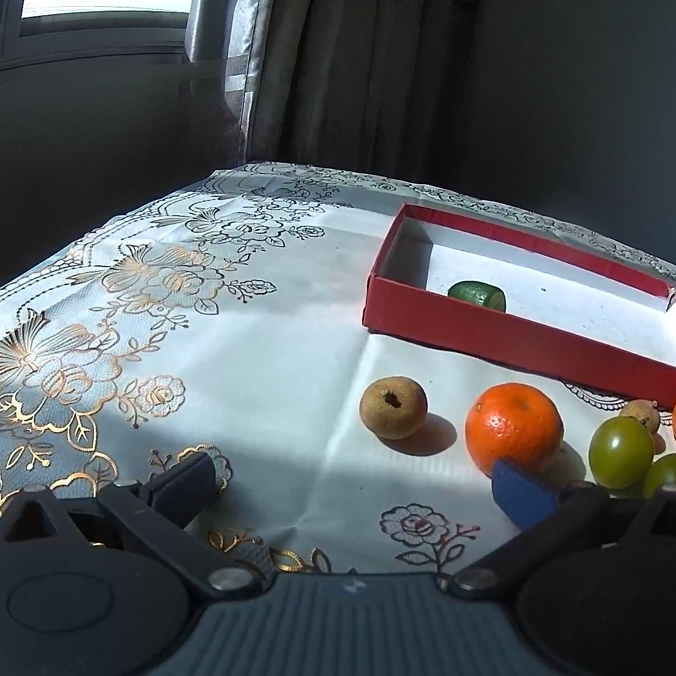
If a pointer landed on the large orange at (514, 421) when it was meant for the brown fruit at (395, 403), which direction would correct it, left or right? -> left
Going to the large orange at (514, 421) after the brown fruit at (395, 403), would the gripper head left or right? -> right
